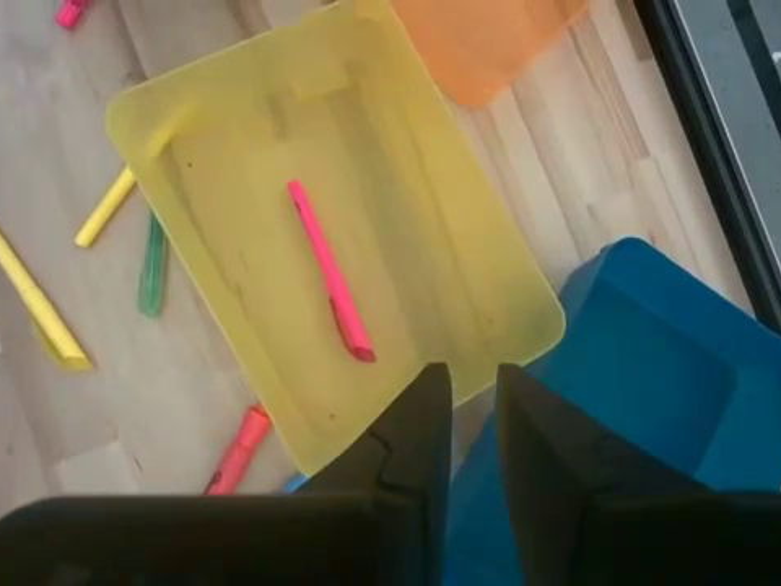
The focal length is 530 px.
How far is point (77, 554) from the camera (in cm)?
3.6
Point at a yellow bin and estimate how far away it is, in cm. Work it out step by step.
Pixel: (309, 106)
Edges: (205, 297), (467, 148)
Size in pixels = √((467 - 205)² + (297 - 148)²) = 301 px
Actual size ≈ 20.3 cm
Depth = focal length · actual size / size in pixels = 530 · 20.3 / 301 = 35.7 cm
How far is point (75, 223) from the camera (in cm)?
34.9
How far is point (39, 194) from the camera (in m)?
0.347
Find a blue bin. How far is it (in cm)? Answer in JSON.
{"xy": [671, 367], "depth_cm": 42.0}
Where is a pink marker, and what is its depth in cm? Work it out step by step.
Pixel: (342, 306)
Edges: (290, 181), (365, 361)
Size in pixels = √((365 - 290)² + (361 - 181)²) = 195 px
Actual size ≈ 13.8 cm
Depth = focal length · actual size / size in pixels = 530 · 13.8 / 195 = 37.5 cm
